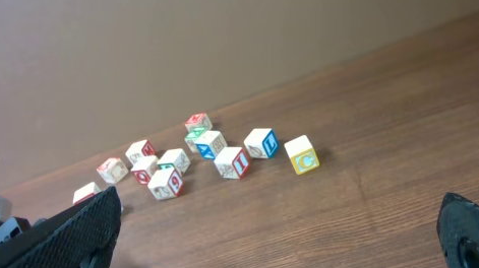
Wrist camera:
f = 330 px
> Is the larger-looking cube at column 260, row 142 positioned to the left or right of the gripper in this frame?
Left!
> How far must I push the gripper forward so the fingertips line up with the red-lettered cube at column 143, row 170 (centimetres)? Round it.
32 cm.
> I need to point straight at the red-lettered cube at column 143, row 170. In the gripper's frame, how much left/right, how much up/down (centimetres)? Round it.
To line the gripper up with the red-lettered cube at column 143, row 170 in its own frame, it should move 20 cm to the left and 24 cm down.
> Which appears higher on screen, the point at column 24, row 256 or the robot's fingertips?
The robot's fingertips are higher in the picture.
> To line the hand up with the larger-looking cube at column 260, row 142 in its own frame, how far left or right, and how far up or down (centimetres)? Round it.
To center the larger-looking cube at column 260, row 142 on the tool axis, the gripper moves 3 cm to the left and 17 cm down.
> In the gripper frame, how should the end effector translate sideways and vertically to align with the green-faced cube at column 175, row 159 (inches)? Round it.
In the tool frame, pointing the fingers straight at the green-faced cube at column 175, row 159 calls for a shift of 6 in to the left and 9 in down.
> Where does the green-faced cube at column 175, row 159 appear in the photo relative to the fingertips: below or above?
The green-faced cube at column 175, row 159 appears above the fingertips in the photo.
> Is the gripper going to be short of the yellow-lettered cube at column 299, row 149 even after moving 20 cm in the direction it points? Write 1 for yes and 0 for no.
1
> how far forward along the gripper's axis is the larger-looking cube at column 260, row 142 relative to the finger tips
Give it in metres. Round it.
Roughly 0.29 m.
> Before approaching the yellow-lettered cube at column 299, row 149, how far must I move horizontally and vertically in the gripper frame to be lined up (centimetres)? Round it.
Shift 2 cm to the right and 15 cm down.
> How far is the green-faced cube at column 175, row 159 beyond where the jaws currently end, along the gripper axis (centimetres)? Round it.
The green-faced cube at column 175, row 159: 32 cm.
